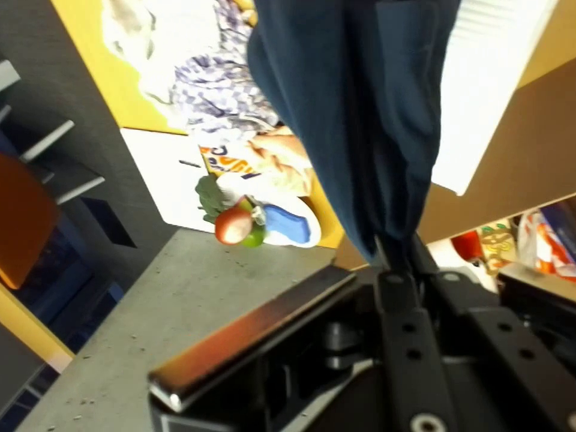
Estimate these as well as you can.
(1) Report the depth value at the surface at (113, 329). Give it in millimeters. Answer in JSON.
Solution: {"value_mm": 968}
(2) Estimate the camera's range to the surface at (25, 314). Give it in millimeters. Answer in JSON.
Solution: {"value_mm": 2569}
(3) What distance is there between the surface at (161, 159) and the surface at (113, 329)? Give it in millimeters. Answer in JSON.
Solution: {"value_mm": 381}
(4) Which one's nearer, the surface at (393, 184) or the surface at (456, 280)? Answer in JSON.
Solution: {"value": "surface at (456, 280)"}
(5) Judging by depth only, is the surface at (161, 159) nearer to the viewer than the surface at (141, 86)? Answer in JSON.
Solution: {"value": false}
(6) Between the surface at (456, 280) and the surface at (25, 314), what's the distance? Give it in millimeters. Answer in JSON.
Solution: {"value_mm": 2913}
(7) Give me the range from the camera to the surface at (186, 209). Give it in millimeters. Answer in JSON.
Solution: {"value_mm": 1106}
